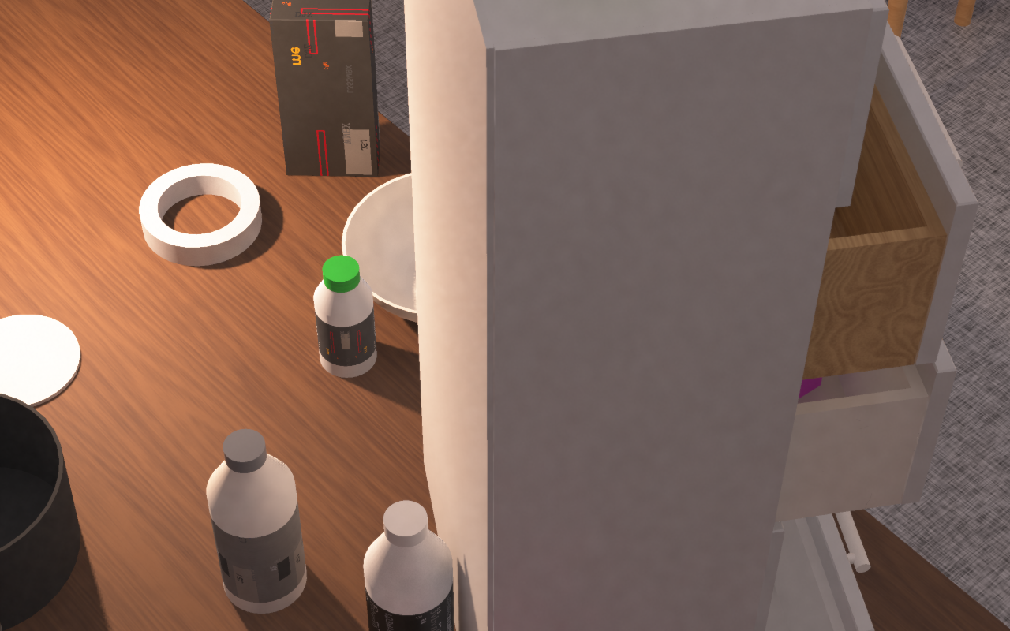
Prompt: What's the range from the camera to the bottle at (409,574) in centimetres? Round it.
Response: 128

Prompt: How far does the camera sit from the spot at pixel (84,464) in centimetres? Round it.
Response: 152

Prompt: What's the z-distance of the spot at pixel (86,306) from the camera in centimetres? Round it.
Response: 164

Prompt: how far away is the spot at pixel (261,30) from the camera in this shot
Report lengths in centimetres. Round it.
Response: 189

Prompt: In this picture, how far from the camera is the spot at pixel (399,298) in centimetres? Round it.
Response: 164

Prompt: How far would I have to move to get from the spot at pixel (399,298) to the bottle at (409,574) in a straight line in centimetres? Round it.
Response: 41

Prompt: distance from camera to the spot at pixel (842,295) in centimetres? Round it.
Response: 100

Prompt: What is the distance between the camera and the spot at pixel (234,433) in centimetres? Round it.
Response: 133

